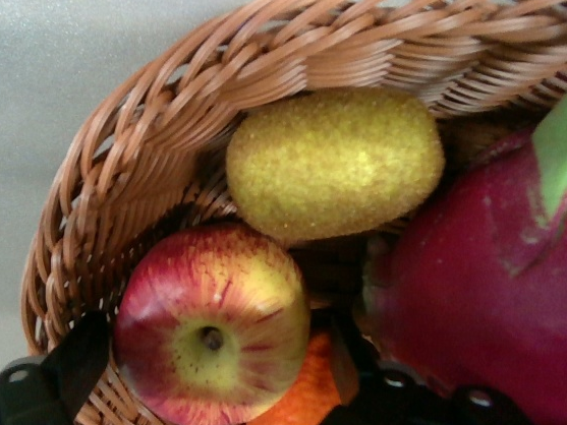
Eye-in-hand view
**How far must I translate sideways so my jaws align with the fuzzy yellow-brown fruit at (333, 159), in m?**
0.034 m to the right

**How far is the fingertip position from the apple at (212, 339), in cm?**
Roughly 3.8 cm

